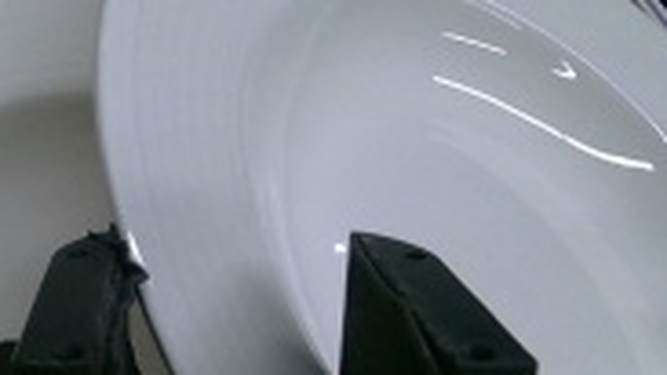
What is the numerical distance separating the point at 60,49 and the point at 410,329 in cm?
11.9

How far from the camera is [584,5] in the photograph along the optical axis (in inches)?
9.10

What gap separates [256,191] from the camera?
0.427ft

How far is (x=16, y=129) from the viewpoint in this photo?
0.526ft

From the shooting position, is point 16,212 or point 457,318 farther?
point 16,212

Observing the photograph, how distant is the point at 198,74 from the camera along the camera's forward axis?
0.13 m

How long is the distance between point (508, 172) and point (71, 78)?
11.2 cm

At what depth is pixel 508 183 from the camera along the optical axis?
0.21 m

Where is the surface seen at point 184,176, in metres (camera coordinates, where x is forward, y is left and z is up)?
(0.114, 0.022, 0.002)

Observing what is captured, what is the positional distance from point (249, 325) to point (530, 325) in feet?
0.35

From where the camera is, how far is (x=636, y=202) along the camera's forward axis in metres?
0.23

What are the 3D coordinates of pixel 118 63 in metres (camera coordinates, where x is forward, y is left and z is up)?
(0.117, 0.032, 0.019)

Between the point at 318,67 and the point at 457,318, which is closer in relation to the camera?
the point at 457,318

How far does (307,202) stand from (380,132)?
0.04m

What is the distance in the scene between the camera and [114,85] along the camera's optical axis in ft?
0.37

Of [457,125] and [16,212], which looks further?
[457,125]

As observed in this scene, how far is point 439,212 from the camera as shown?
194mm

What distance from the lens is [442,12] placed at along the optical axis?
0.20 meters

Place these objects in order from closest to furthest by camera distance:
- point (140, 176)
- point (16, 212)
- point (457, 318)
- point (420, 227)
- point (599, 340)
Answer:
point (457, 318) < point (140, 176) < point (16, 212) < point (420, 227) < point (599, 340)

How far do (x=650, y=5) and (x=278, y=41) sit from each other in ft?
1.52

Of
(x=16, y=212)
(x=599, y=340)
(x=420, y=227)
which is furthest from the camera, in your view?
(x=599, y=340)

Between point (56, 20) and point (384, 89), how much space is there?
0.253ft

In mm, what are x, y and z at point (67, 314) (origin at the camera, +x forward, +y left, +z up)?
(79, 28, -13)
